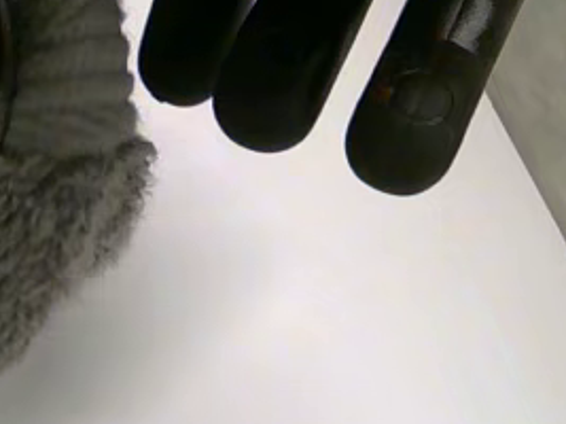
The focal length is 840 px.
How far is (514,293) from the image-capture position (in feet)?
1.624

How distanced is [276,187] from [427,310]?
10.2 centimetres

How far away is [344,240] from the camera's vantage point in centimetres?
36.9

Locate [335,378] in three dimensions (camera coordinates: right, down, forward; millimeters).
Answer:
(18, 61, 319)

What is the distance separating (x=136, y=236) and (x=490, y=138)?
38.7cm

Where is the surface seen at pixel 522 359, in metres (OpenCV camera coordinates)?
(0.121, 0.076, 0.462)

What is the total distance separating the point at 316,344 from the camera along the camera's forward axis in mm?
319

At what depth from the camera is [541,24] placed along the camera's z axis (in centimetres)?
62.0

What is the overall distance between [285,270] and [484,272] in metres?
0.185

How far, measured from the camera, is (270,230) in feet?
1.077

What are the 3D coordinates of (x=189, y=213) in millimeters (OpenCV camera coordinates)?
(-33, 0, 294)

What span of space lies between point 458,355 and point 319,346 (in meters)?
0.110

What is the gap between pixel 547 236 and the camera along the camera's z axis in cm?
59.5

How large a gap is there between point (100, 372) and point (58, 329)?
0.057 feet

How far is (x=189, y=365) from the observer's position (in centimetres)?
26.1

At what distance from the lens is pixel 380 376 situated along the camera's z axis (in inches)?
13.54

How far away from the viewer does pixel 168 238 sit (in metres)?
0.280
